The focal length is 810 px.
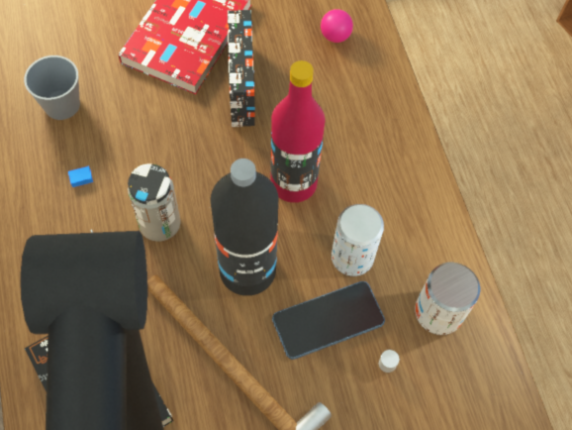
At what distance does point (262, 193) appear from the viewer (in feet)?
3.32

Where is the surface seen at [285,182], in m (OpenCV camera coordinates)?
(-0.001, -0.050, 1.254)

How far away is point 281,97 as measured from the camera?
54.99 inches

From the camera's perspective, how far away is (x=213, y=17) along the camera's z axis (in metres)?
1.44

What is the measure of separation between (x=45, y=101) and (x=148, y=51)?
0.21m

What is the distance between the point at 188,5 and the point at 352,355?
0.69m

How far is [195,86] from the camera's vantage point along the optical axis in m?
1.38

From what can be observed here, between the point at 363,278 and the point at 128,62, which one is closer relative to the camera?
the point at 363,278

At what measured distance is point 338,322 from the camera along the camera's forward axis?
1.21 m

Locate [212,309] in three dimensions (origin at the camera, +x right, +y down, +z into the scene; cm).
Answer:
(-11.1, 14.2, 122.4)

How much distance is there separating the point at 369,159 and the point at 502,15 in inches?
59.78

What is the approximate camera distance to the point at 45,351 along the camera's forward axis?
1156 mm

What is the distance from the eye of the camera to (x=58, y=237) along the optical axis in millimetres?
512

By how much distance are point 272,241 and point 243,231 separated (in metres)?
0.09

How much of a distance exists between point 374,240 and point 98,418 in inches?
28.22

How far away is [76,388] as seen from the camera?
47.9 centimetres

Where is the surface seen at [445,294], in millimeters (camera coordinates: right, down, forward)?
(221, 110, 1126)

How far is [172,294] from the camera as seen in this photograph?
1208 mm

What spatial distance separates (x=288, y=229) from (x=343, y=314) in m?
0.17
